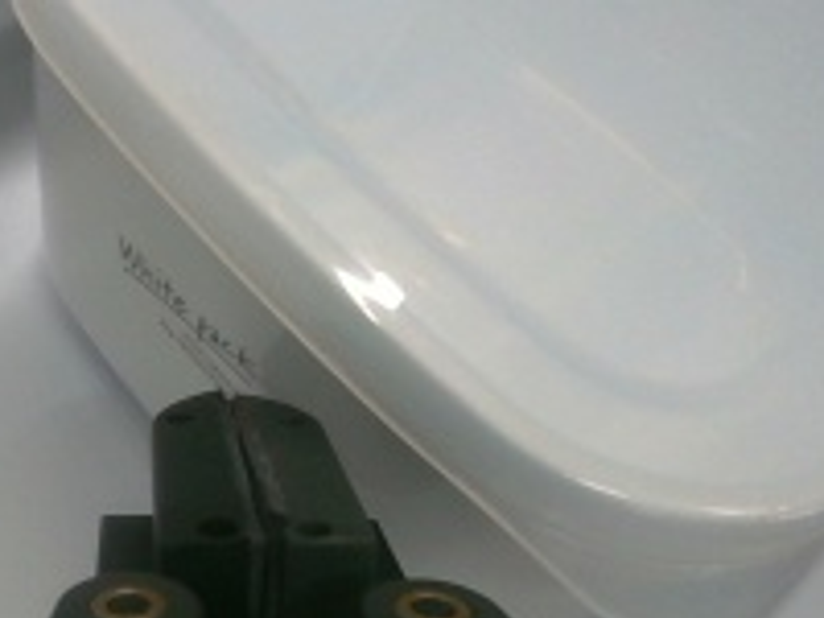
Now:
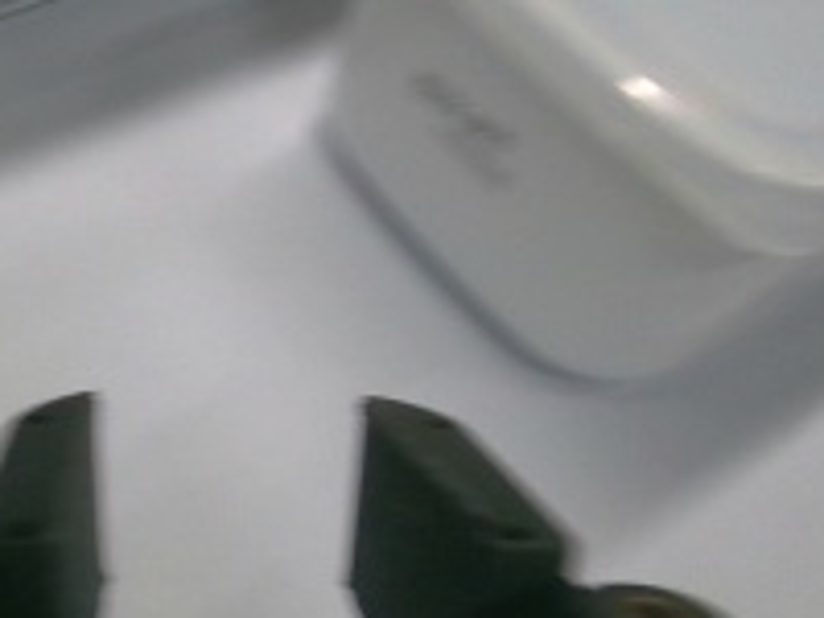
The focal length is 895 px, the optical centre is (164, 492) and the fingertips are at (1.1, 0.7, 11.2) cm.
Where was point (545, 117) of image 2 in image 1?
[278, 339]
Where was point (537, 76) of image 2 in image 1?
[262, 295]
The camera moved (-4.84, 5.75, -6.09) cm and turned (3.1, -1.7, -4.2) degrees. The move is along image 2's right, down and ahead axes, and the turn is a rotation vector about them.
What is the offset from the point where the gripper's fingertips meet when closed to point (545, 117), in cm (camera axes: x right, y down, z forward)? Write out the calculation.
In image 1: (278, 339)
Lens distortion: small
Without the rotation = (278, 339) rotated by (-3.1, 1.7, 4.2) degrees = (313, 398)
Disparity in y = 398 - 117 = 281 px
Pixels from centre = 398 - 492 = -94 px
Depth = (focal length × move down - pixels from centre × move ahead) / disparity = (895 × 5.75 - (-94) × (-6.09)) / 281 = (5146.25 - 572.46) / 281 = 4573.79 / 281 = 16.3 cm
Right of the camera = (x - centre x) × depth / focal length = (545 - 164) × 16.3 / 895 = 6.9 cm
Down from the camera = (y - centre y) × depth / focal length = (117 - 492) × 16.3 / 895 = -6.8 cm
Offset = (right, down, depth) - fingertips = (6.9, -6.8, 16.3) - (1.1, 0.7, 11.2) = (5.8, -7.5, 5.1) cm
Between the fingers? no
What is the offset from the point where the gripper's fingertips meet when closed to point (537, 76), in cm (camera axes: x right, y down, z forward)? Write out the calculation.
In image 1: (262, 295)
Lens distortion: small
Without the rotation = (262, 295) rotated by (-3.1, 1.7, 4.2) degrees = (300, 353)
Disparity in y = 353 - 76 = 277 px
Pixels from centre = 353 - 492 = -139 px
Depth = (focal length × move down - pixels from centre × move ahead) / disparity = (895 × 5.75 - (-139) × (-6.09)) / 277 = (5146.25 - 846.51) / 277 = 4299.74 / 277 = 15.5 cm
Right of the camera = (x - centre x) × depth / focal length = (537 - 164) × 15.5 / 895 = 6.5 cm
Down from the camera = (y - centre y) × depth / focal length = (76 - 492) × 15.5 / 895 = -7.2 cm
Offset = (right, down, depth) - fingertips = (6.5, -7.2, 15.5) - (1.1, 0.7, 11.2) = (5.4, -7.9, 4.3) cm
Between the fingers? no
